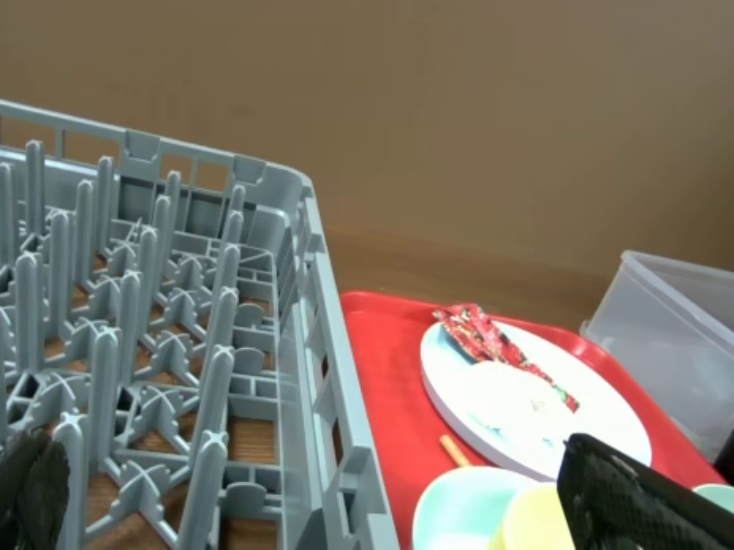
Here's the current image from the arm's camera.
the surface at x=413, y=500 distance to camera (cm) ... 31.3
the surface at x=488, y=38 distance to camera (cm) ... 57.3
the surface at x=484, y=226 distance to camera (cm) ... 69.9
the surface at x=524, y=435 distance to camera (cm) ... 37.0
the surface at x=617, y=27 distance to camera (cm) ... 59.7
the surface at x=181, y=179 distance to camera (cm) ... 44.6
